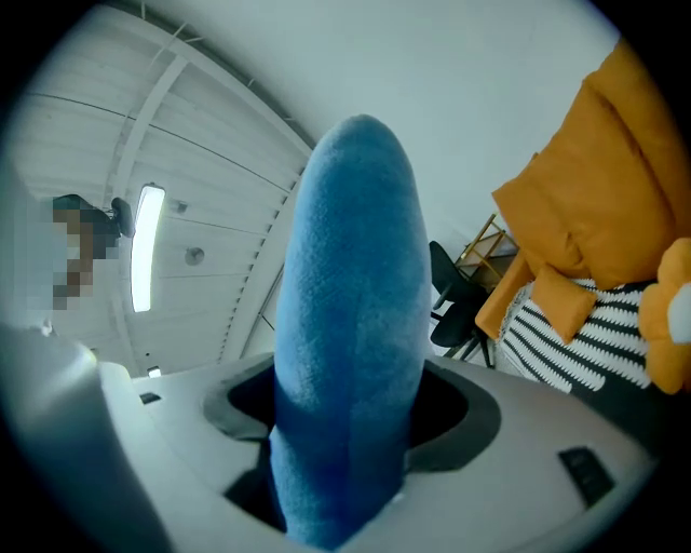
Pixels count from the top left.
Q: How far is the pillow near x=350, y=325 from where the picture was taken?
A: 0.06 metres
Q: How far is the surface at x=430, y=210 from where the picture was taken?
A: 1.47 metres
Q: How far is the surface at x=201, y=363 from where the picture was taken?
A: 2.55 metres
